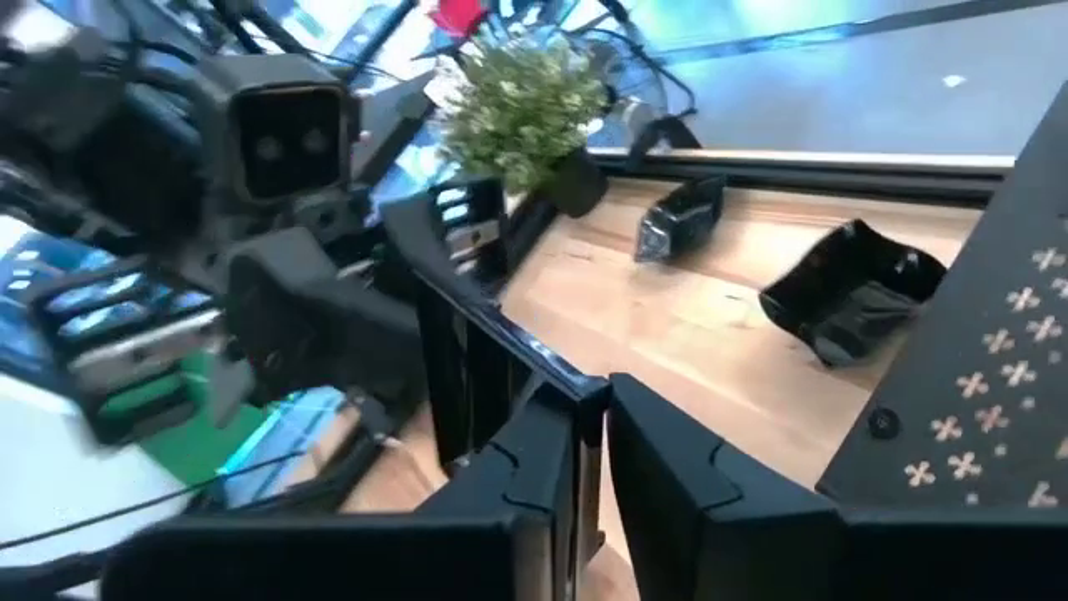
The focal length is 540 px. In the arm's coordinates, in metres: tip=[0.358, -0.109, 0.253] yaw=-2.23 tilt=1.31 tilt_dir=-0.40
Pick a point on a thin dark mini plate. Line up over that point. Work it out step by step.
Thin dark mini plate: pixel (476, 361)
Spot straight below the gripper: below the image
Error right in the image ≈ -0.027 m
Error up in the image ≈ 0.018 m
Image right, in the arm's axes = (cos(yaw), sin(yaw)) = (cos(-2.23), sin(-2.23)) = (-0.612, -0.790)
Image up, in the arm's axes = (-sin(yaw), cos(yaw)) = (0.790, -0.612)
Move = error right × image right + error up × image up = -0.027 × (-0.612, -0.790) + 0.018 × (0.790, -0.612) = (0.031, 0.010) m
Target = tip + move = (0.358, -0.109) + (0.031, 0.010) = (0.389, -0.099) m
Length of the move = √(0.031² + 0.010²) = 0.033 m
Lined up before moving (within 0.02 m)? 0.033 ≥ 0.02, so no
